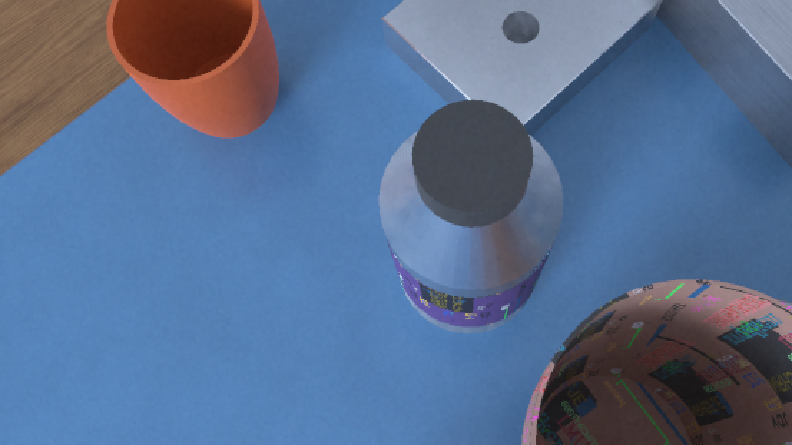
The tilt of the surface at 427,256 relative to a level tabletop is 59°.
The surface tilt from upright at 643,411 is 90°.
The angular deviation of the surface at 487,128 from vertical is 90°.
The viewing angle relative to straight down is 17°.
